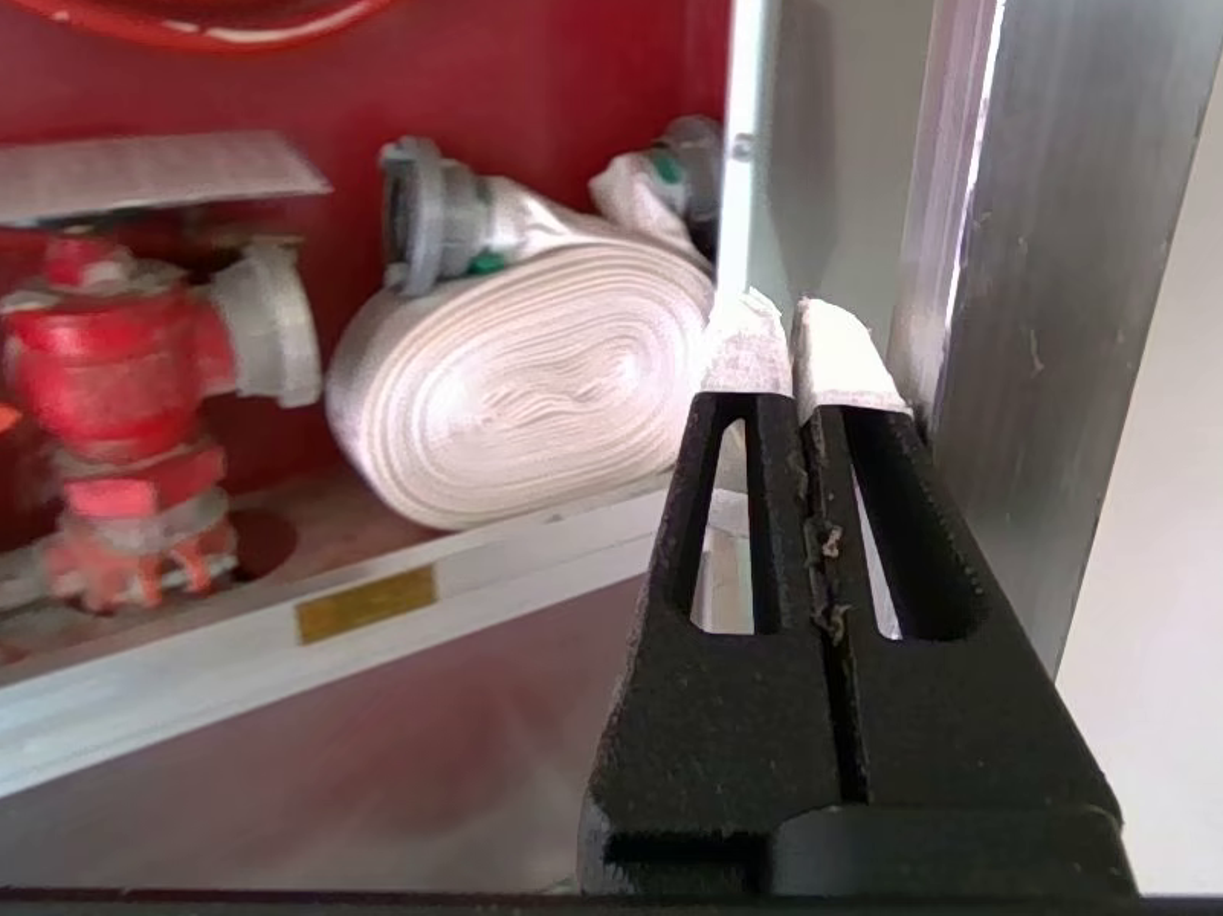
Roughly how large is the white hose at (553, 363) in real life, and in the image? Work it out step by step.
Physical span ~ 29.2 cm
Opposite edges: (360, 472), (709, 276)
Span in pixels = sqrt((709 - 360)**2 + (472 - 276)**2) = 400 px
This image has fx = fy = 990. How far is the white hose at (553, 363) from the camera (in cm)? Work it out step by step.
Distance from the camera = focal length * physical span / span in pixels = 990 * 29.2 / 400 = 72.3 cm
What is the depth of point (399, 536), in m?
0.705
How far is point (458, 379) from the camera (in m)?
0.696
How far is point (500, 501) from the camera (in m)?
0.735
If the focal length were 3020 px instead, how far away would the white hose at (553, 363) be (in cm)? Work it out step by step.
Distance from the camera = focal length * physical span / span in pixels = 3020 * 29.2 / 400 = 220.5 cm
